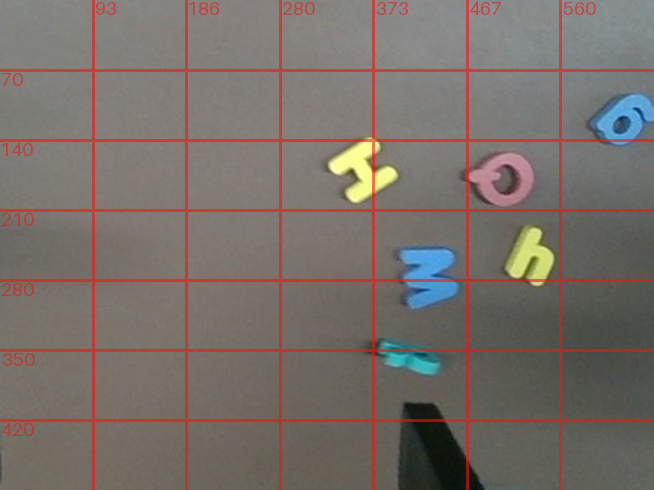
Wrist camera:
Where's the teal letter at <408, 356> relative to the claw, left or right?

right

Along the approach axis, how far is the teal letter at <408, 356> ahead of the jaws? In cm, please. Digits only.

25.0

